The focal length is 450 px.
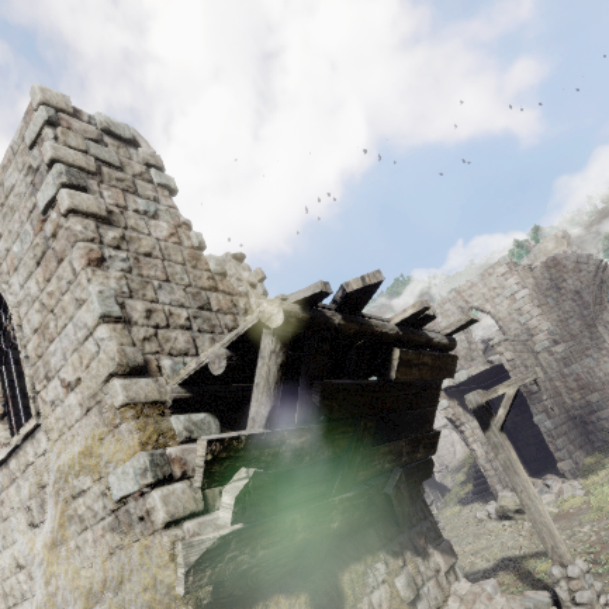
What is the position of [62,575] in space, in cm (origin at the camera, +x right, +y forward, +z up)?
(-309, 515, -346)

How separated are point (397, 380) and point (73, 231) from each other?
4.78 meters

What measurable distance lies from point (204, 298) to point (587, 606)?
8.55m

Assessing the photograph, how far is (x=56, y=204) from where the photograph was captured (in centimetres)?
619

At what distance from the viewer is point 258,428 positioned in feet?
14.7

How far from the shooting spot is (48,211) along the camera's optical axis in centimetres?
632

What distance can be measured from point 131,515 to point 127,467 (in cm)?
51

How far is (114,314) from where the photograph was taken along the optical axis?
5.38 m

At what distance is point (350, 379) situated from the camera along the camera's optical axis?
5.95 m

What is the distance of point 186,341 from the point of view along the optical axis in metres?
6.11

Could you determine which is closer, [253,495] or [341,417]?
[253,495]

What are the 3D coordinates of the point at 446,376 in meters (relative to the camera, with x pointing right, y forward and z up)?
(2.62, 8.45, -1.39)

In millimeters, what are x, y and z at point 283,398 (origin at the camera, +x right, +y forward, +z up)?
(-341, 6791, -1483)

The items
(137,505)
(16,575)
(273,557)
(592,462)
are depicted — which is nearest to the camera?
(137,505)

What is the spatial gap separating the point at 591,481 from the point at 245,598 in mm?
16995

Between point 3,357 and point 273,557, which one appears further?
point 3,357

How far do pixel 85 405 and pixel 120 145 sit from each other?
4552 mm

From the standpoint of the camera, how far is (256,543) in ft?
14.6

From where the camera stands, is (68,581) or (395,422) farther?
(395,422)

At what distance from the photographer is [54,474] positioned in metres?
5.53

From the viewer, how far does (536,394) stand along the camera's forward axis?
19793 mm

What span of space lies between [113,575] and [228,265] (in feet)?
28.0

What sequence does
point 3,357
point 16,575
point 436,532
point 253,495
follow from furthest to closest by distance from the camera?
point 436,532
point 3,357
point 16,575
point 253,495
